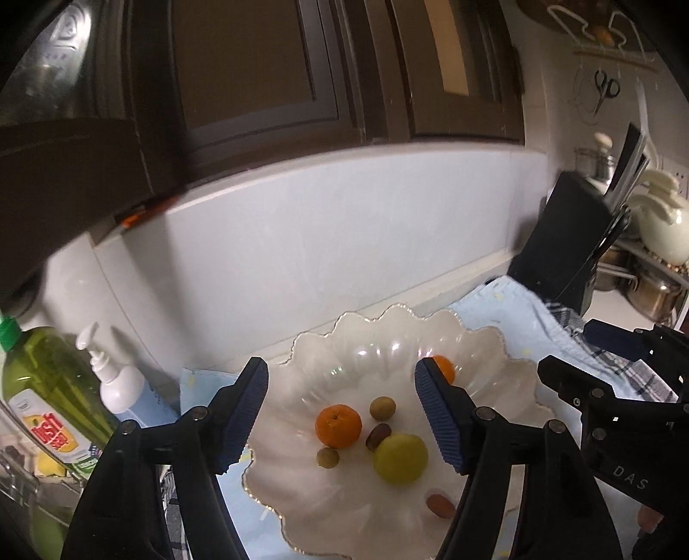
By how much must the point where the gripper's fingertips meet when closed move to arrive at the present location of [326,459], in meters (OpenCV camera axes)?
(-0.014, 0.123, 0.086)

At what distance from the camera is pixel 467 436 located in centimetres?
6.5

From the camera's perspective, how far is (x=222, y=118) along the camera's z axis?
28.7 cm

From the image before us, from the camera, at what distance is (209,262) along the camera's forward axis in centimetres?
23.3

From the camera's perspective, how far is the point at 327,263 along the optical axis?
292 mm

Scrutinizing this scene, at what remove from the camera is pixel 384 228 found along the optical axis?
302mm

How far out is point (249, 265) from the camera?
254 millimetres

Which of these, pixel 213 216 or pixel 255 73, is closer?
pixel 213 216

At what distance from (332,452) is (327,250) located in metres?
0.210

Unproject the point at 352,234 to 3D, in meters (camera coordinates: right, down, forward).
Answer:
(0.012, -0.065, 0.288)

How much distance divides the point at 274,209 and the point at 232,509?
307mm

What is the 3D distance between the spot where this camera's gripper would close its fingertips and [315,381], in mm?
175

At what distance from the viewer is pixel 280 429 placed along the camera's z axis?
0.236m

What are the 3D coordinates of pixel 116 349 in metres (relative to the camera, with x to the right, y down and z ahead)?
(-0.258, 0.064, 0.217)

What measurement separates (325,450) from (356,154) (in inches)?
12.21

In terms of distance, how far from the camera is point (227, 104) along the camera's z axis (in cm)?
28.0

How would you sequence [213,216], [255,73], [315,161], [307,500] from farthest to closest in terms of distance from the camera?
[255,73] > [315,161] > [213,216] > [307,500]

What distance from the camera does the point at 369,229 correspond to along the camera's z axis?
0.967 feet

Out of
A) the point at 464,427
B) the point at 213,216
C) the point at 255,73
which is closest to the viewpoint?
the point at 464,427

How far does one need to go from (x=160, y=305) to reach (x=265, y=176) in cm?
16.7

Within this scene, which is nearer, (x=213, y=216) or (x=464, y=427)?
(x=464, y=427)

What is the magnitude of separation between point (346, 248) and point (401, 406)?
7.34 inches

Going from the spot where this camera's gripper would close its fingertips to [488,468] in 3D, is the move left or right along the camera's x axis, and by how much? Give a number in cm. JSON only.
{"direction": "right", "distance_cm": 3.8}

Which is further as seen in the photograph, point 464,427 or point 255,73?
point 255,73

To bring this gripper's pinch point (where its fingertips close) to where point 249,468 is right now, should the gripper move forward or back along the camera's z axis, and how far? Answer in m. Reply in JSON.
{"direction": "forward", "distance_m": 0.042}

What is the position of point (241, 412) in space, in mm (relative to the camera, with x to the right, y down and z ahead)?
(-34, 41, 80)

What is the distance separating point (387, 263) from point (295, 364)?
166 millimetres
